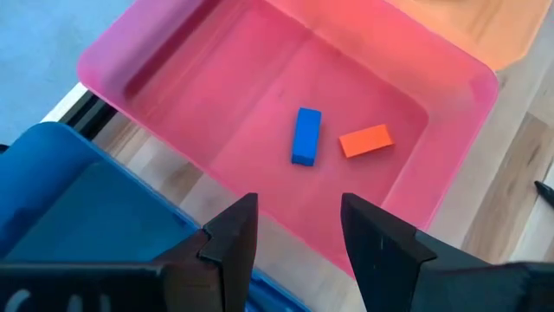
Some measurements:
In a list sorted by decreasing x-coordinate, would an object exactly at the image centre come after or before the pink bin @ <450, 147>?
after
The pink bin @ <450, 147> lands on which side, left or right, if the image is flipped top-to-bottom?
right
